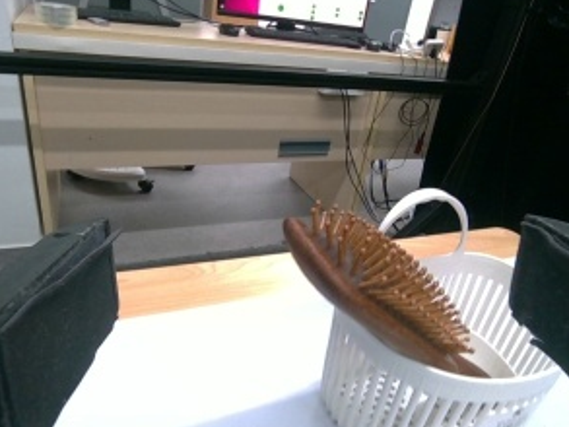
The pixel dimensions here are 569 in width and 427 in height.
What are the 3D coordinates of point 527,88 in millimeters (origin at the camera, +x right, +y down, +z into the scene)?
(766, -397, 1346)

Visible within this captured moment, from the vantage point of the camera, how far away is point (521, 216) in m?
1.541

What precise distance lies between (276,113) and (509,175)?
837mm

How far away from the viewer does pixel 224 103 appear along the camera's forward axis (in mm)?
1366

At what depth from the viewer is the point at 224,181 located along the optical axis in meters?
2.111

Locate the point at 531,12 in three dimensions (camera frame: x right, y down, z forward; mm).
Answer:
(719, -589, 1239)

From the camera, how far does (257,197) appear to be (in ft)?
6.579

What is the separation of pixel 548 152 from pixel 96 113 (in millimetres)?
1460

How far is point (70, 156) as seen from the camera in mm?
1267

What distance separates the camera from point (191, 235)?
162.5 centimetres

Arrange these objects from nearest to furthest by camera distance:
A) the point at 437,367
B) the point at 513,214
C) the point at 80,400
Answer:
the point at 437,367 < the point at 80,400 < the point at 513,214

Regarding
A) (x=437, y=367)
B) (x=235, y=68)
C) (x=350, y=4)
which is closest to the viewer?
(x=437, y=367)

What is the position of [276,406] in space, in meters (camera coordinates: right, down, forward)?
(-0.006, 0.141, 0.307)

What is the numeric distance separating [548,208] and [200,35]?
127.7 cm

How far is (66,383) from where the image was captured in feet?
0.230

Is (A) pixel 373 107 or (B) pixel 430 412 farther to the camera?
(A) pixel 373 107

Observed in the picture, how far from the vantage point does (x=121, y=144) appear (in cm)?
131.0

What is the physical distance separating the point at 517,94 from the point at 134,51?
3.848 ft

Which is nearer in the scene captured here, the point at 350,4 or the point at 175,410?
the point at 175,410

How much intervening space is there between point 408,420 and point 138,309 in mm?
255

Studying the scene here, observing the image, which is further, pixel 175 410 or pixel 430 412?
pixel 175 410

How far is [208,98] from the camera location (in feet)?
4.377

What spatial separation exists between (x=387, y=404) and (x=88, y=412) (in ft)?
0.645
